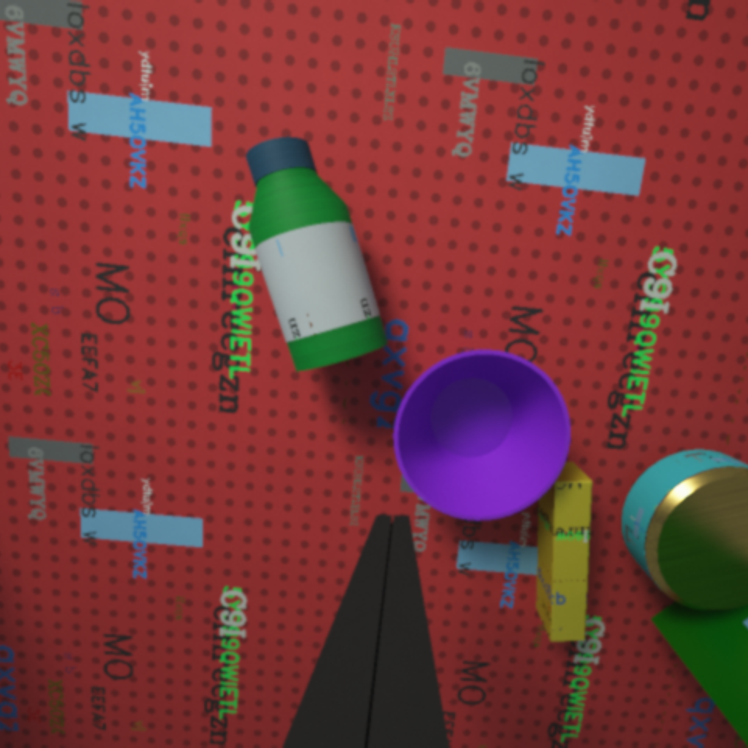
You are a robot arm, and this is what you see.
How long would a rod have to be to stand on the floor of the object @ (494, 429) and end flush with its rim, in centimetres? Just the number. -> 3.6
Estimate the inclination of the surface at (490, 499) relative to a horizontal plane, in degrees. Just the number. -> 65
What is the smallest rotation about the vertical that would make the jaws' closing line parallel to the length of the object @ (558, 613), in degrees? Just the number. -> 88
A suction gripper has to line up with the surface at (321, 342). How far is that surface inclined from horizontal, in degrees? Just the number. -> 7
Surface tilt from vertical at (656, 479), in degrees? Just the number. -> 0
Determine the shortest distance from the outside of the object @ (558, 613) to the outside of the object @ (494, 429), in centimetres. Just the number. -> 1.2
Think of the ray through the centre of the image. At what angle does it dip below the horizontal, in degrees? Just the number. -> 79
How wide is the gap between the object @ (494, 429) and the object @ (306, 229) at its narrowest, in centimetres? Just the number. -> 2.3
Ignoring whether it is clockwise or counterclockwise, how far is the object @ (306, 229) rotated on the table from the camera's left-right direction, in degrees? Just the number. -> 73
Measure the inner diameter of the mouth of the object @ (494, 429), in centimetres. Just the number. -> 8.3
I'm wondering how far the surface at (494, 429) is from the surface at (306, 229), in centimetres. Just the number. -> 14.6
